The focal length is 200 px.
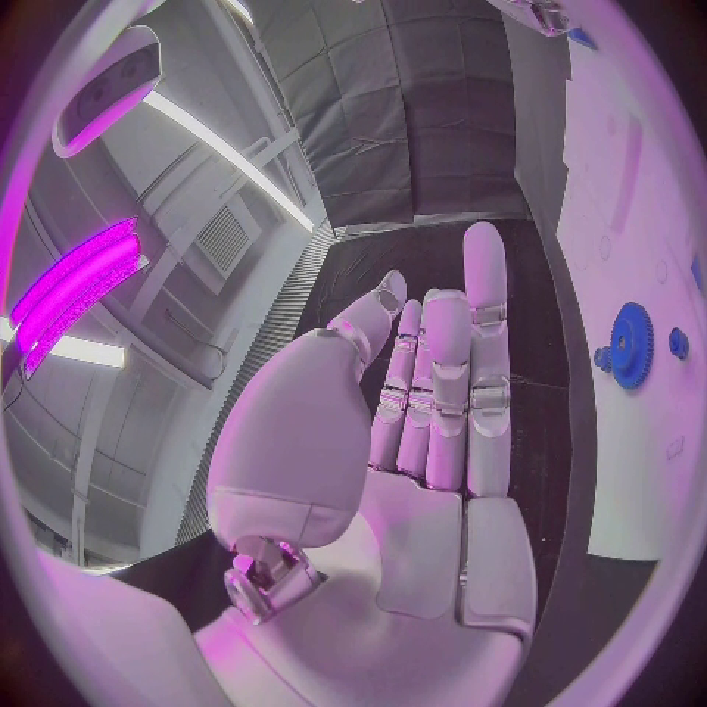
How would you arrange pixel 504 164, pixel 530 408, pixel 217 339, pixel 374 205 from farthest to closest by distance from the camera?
pixel 217 339 > pixel 374 205 > pixel 504 164 > pixel 530 408

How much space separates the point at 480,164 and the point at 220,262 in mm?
1952

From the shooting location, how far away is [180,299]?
121.1cm

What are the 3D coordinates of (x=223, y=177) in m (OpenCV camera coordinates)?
(-1.122, -1.196, 1.197)

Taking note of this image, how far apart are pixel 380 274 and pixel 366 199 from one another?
0.459 m

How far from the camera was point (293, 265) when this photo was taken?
1.496 meters

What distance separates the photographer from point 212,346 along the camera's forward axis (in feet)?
4.580

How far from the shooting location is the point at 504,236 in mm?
829

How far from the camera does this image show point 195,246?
1.211 m

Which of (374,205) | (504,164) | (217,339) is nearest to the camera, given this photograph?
(504,164)

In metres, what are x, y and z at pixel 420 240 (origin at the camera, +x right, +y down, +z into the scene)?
(0.363, -0.524, 1.035)

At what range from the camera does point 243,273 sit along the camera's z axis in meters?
1.617

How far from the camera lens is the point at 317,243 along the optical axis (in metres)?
1.483

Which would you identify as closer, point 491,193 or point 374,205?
point 491,193

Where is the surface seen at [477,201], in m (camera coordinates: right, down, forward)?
(0.697, -0.712, 0.895)

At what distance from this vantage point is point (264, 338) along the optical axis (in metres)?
1.208

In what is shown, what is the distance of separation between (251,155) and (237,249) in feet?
3.109

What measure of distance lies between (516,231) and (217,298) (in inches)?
86.31

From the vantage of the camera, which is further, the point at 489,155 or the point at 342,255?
the point at 342,255

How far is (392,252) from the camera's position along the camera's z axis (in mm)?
1081

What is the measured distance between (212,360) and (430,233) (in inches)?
66.47

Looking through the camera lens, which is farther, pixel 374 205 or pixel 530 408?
pixel 374 205

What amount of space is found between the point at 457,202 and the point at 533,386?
0.900 meters
